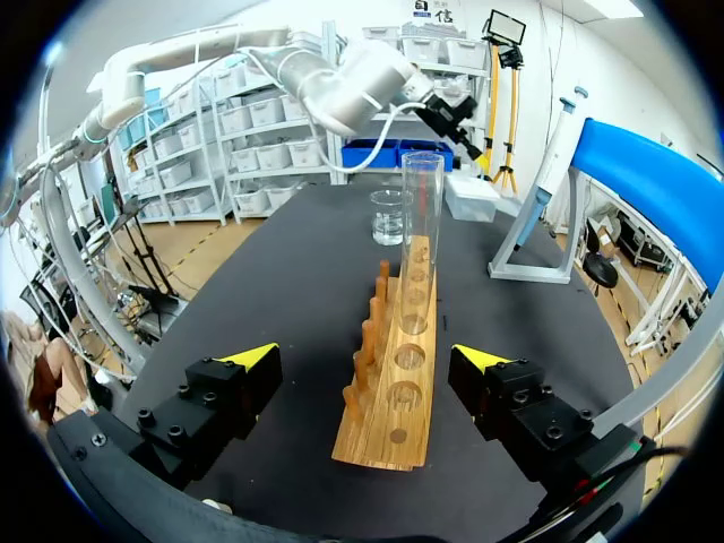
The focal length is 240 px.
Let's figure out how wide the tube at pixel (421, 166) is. Somewhere near 0.7 inches.
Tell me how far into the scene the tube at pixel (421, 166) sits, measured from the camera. Somewhere near 4.0 inches.
